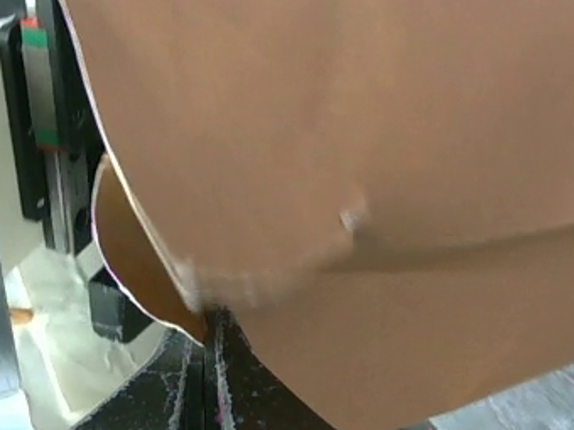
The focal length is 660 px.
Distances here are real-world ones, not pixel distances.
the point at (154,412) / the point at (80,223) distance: 9.1 cm
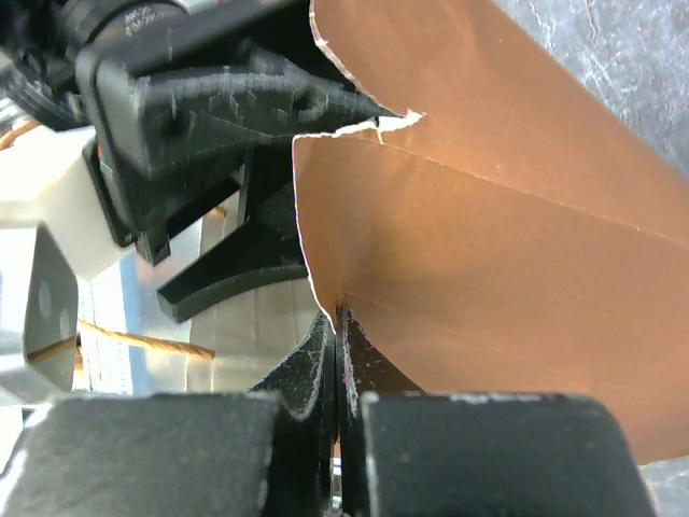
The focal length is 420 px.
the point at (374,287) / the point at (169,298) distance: 7.8 cm
